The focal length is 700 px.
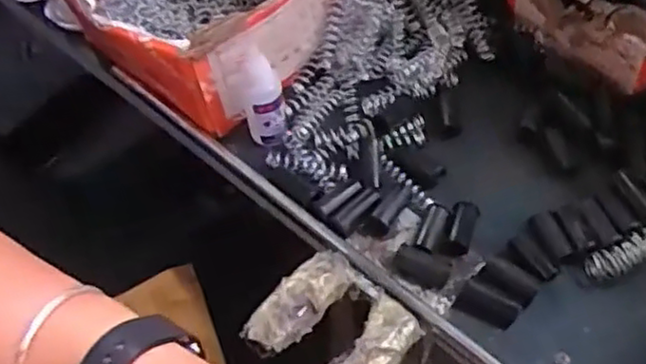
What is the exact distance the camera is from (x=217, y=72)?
439mm

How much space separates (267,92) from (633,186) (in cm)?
23.2

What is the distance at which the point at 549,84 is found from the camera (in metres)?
0.457

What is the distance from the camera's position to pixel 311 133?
0.458 m

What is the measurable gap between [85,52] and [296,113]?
177 millimetres

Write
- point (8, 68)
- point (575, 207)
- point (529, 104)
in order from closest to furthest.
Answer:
point (575, 207) → point (529, 104) → point (8, 68)

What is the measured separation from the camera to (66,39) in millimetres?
555

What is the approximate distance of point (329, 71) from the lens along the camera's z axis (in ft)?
1.576

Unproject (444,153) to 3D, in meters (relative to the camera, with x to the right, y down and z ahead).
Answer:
(0.081, -0.019, 0.453)

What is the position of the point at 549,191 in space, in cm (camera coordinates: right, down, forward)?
(14.1, 0.6, 42.0)

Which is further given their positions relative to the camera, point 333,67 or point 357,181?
point 333,67

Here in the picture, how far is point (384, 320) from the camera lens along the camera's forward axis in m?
0.363

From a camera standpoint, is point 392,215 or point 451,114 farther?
point 451,114

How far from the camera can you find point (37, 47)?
3.430 feet

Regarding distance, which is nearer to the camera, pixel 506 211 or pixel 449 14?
pixel 506 211

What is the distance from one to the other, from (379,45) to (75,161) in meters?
0.588

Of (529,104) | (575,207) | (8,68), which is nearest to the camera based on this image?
(575,207)

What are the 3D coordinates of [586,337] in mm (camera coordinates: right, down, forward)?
(149, 88, 377)

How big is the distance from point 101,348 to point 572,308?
249 millimetres

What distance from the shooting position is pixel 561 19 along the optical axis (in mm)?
440

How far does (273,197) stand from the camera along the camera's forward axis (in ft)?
1.403

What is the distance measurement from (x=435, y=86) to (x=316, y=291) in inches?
6.99

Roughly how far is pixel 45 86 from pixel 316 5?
2.426 feet
